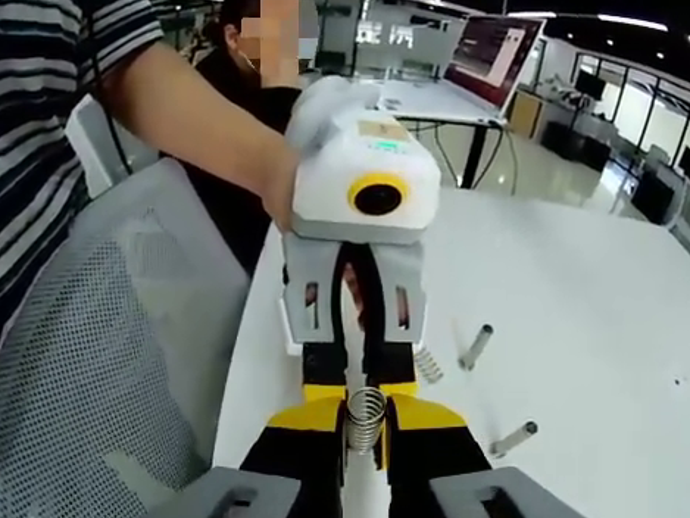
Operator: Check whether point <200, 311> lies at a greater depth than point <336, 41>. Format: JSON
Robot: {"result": false}
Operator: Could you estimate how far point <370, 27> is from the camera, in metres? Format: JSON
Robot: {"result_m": 4.03}
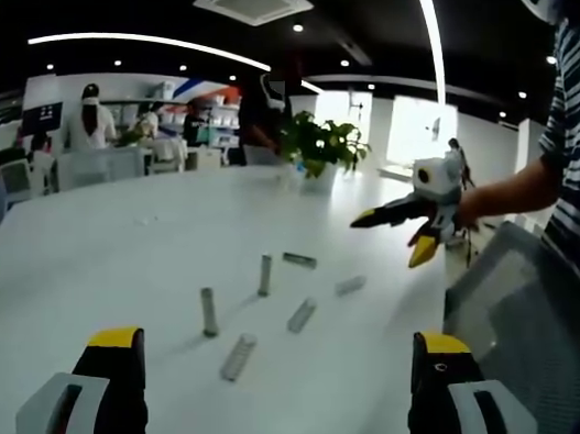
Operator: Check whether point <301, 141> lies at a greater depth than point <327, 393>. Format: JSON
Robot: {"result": true}
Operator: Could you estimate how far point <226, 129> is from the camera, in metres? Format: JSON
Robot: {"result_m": 4.33}
